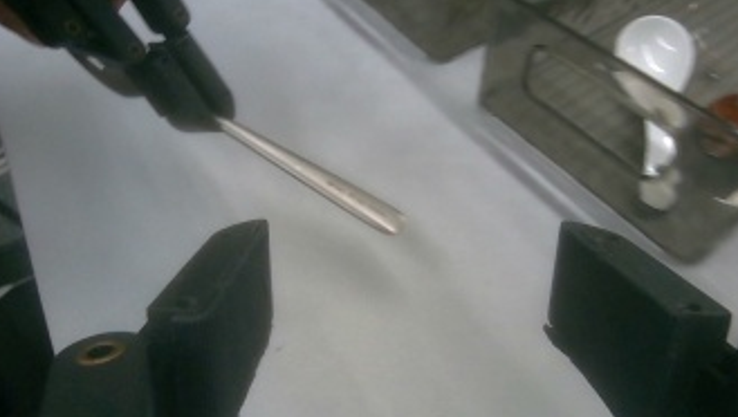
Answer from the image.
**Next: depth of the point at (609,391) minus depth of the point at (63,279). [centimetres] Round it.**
-16 cm.

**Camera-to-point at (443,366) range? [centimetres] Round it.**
21 cm.

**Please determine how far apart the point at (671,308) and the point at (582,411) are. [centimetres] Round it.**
15 cm.

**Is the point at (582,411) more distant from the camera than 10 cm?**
Yes.

